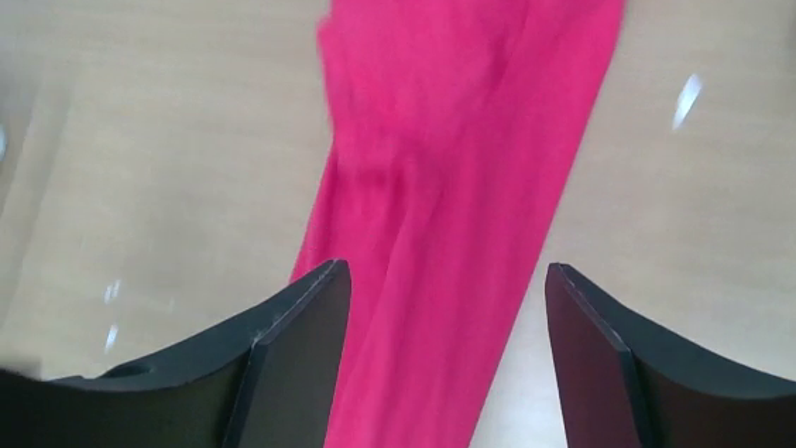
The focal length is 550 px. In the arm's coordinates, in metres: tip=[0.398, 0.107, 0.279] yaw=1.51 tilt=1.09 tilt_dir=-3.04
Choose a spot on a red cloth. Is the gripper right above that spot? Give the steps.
Red cloth: pixel (466, 44)
Spot straight below the gripper: (554, 298)
Gap right in the image ≈ -0.060 m
Gap up in the image ≈ 0.194 m
Image right, in the arm's axes = (cos(yaw), sin(yaw)) = (cos(1.51), sin(1.51)) = (0.061, 0.998)
Image up, in the arm's axes = (-sin(yaw), cos(yaw)) = (-0.998, 0.061)
Move = gap right × image right + gap up × image up = -0.060 × (0.061, 0.998) + 0.194 × (-0.998, 0.061) = (-0.197, -0.048) m
Goal = tip + move = (0.398, 0.107) + (-0.197, -0.048) = (0.201, 0.059) m
Distance to move = √((-0.197)² + (-0.048)²) = 0.203 m
Lined up (within 0.02 m)? 0.203 ≥ 0.02, so no
